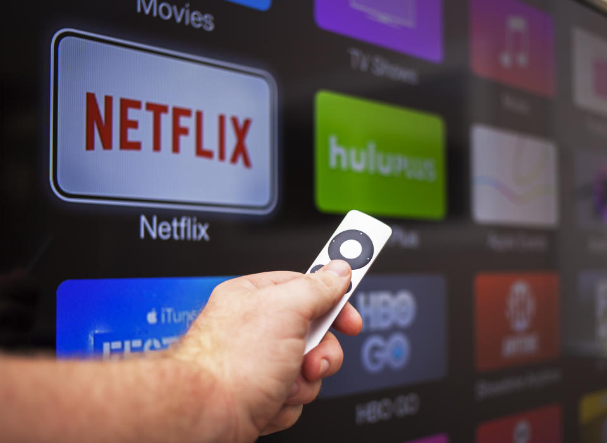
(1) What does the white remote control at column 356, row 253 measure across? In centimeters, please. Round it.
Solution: approximately 3 centimeters
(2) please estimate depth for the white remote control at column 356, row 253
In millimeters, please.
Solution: approximately 483 millimeters
